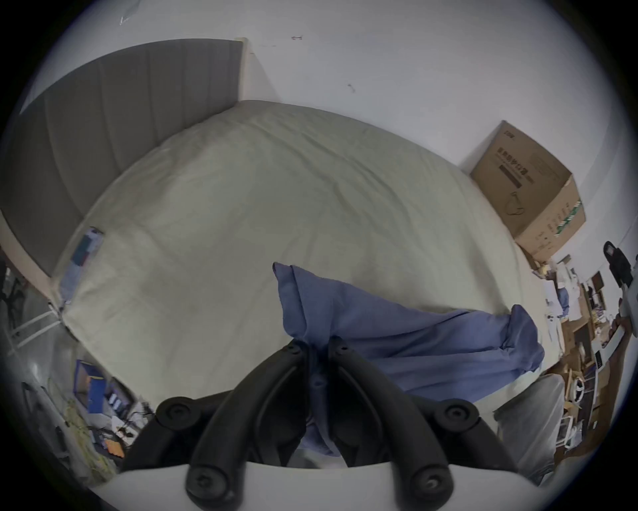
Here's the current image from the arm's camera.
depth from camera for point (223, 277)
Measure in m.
Measured from the camera, point (223, 277) is 0.220 m away.

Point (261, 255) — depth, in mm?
Along the camera's viewing axis, point (261, 255) is 250 mm out.

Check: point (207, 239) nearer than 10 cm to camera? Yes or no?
no

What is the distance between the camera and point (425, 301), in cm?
Seen from the camera, point (425, 301) lies at a depth of 26.5 cm.

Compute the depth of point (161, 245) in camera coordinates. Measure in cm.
Relative to the camera, point (161, 245) sits at a depth of 21.9 cm.

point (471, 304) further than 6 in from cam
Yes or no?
yes

